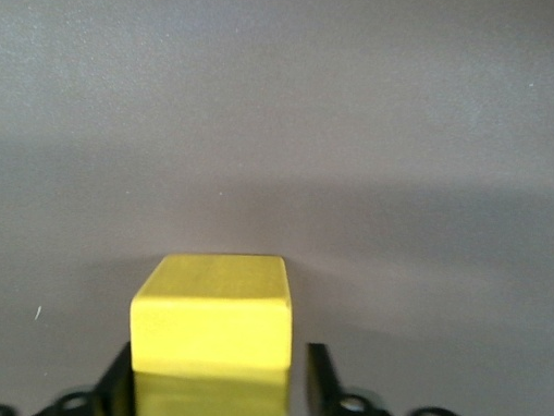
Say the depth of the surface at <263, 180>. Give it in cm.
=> ~17.1 cm
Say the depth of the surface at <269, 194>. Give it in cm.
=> ~17.2 cm
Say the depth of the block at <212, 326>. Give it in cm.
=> ~12.8 cm
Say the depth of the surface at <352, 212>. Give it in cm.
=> ~17.5 cm
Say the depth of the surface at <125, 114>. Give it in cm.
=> ~16.4 cm
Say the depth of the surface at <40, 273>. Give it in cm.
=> ~17.3 cm
